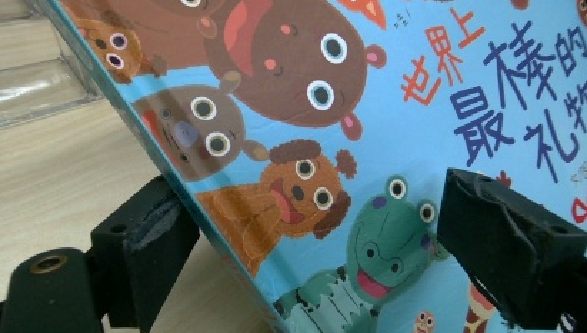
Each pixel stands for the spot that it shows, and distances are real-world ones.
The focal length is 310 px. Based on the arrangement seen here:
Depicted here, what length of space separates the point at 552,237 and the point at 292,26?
0.255 ft

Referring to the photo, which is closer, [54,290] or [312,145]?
[54,290]

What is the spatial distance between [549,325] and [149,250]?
85 millimetres

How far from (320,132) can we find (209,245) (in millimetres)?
100

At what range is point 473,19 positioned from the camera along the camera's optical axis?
11.3 centimetres

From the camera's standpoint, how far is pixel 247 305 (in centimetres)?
14.5

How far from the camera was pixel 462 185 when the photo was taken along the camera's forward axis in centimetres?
8.3

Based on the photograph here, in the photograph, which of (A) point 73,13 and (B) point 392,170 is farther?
(B) point 392,170

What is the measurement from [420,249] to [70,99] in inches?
8.34

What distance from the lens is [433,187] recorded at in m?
0.10

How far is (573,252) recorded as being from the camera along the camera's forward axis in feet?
0.19

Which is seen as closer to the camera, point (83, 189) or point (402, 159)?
point (402, 159)

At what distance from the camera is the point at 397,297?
3.92 inches

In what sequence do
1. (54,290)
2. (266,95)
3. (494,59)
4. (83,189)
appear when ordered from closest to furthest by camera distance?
(54,290) → (266,95) → (494,59) → (83,189)

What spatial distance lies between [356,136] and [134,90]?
0.189 feet

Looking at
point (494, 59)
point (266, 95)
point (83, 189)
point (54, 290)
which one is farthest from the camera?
point (83, 189)

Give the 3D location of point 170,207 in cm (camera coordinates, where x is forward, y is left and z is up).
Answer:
(7.5, 3.0, -1.0)

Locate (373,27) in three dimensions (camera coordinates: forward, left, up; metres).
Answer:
(0.095, -0.025, 0.042)

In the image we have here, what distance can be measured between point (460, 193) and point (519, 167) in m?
0.05

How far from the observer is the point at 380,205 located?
0.09 meters

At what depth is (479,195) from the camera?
7.7 cm

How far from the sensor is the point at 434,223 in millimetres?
97

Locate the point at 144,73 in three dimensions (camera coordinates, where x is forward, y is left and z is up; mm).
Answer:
(67, 32, 20)
